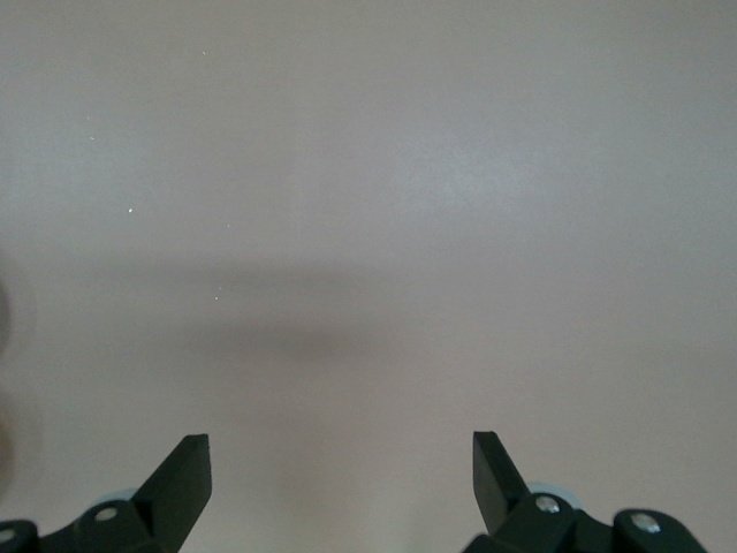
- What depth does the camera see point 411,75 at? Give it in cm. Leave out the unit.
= 53.7
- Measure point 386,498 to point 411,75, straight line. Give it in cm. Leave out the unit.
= 56.2
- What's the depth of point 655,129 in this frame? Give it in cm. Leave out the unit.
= 53.4
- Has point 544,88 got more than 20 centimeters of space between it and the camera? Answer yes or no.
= yes
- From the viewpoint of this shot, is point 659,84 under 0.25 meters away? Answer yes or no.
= no
